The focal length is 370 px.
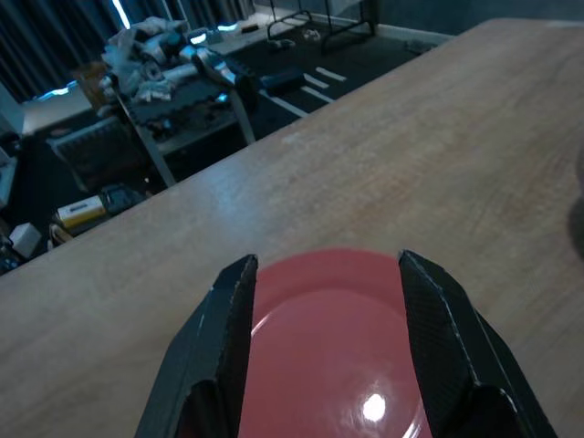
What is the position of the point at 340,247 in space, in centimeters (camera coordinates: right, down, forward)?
(4.2, 2.8, 34.4)

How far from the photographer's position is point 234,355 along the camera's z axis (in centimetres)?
7.8

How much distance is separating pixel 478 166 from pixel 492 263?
0.433 feet

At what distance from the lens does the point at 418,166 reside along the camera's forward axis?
0.410m

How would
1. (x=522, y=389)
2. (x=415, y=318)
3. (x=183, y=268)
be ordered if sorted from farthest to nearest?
(x=183, y=268)
(x=415, y=318)
(x=522, y=389)

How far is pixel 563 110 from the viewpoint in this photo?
0.429 meters

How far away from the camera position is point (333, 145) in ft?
1.572

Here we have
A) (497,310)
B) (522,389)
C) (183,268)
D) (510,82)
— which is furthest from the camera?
(510,82)

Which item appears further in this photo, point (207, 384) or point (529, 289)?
point (529, 289)

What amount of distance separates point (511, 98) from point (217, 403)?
0.529 meters

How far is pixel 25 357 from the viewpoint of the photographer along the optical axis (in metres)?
0.336

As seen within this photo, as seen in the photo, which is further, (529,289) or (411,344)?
(529,289)

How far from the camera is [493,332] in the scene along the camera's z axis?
0.075 meters

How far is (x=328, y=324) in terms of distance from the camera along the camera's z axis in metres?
0.283

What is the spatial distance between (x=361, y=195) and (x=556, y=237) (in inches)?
6.80

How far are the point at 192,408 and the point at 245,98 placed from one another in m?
1.422

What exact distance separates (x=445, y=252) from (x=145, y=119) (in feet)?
4.146

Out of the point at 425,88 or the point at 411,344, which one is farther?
the point at 425,88

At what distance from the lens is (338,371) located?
0.254m

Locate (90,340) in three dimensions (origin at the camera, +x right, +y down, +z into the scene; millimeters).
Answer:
(-182, 110, 332)

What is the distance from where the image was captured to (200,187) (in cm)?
47.9

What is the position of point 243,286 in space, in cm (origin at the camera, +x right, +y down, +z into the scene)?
(-1.3, 1.7, 9.4)

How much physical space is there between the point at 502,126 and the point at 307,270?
29.6 cm
